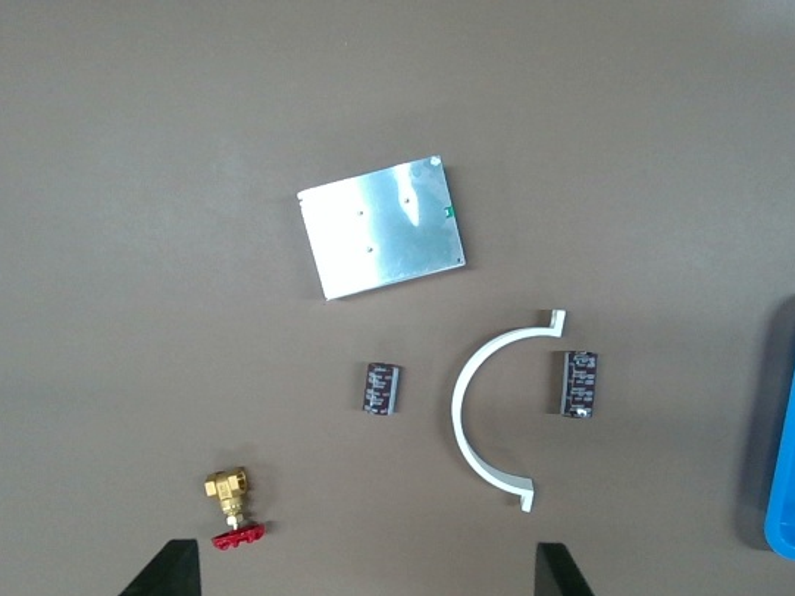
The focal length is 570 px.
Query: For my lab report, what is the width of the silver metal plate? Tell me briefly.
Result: Roughly 12.9cm.
